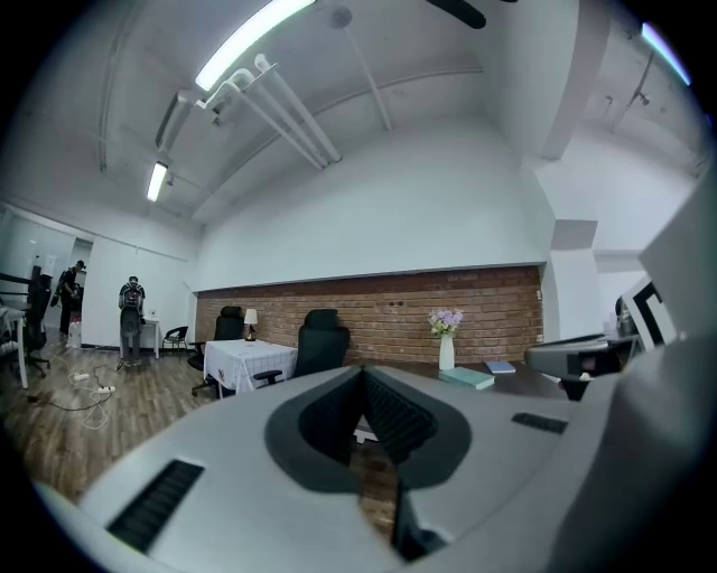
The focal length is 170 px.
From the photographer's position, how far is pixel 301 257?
5.127 feet

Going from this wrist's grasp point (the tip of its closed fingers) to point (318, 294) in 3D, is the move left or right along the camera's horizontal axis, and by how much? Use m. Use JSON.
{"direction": "left", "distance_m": 0.404}

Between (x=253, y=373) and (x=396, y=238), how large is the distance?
150.7 centimetres

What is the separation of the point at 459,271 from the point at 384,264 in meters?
0.561

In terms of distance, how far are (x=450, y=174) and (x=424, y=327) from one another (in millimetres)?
1237

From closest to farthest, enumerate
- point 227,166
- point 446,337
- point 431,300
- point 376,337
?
point 446,337
point 431,300
point 376,337
point 227,166

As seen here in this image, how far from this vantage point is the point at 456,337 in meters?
1.069

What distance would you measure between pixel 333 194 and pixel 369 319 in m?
1.253

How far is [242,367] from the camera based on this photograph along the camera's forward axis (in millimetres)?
1034

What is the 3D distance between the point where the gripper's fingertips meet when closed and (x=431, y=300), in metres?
1.195

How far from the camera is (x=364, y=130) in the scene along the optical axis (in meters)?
1.500

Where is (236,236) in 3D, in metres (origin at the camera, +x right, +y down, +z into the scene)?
(-1.907, -0.777, 2.228)

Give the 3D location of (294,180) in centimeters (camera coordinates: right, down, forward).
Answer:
(-83.7, -134.9, 186.1)

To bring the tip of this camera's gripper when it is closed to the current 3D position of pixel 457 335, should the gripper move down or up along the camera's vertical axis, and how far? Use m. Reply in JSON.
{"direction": "down", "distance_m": 0.289}

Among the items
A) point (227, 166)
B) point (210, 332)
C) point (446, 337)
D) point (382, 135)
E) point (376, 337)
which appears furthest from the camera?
point (210, 332)

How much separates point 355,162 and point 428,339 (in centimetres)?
178.5

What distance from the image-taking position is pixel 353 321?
1.403 m

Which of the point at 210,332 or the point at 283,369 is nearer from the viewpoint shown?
the point at 283,369

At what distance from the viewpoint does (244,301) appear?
2.092 metres

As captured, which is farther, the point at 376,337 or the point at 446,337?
the point at 376,337

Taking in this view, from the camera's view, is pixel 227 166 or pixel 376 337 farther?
pixel 227 166

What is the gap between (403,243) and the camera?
46.89 inches

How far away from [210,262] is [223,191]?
1330 mm

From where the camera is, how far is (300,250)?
5.205 feet

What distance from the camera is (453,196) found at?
108.9 cm

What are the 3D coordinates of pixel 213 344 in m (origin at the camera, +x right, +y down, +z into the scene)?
(-1.439, 0.567, 1.306)

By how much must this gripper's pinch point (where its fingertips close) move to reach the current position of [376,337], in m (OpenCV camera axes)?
(0.126, 0.350, 1.189)
